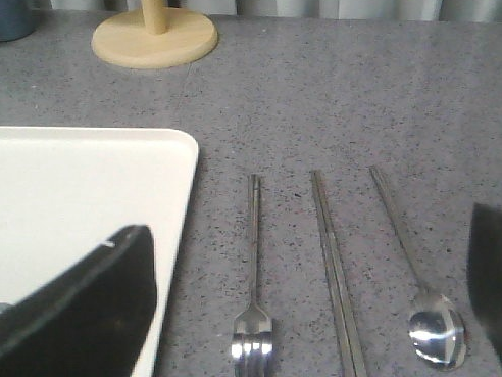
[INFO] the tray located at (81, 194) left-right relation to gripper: left
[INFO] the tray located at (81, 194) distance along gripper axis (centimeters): 26
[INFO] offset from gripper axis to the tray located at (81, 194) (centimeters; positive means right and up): -18, -13
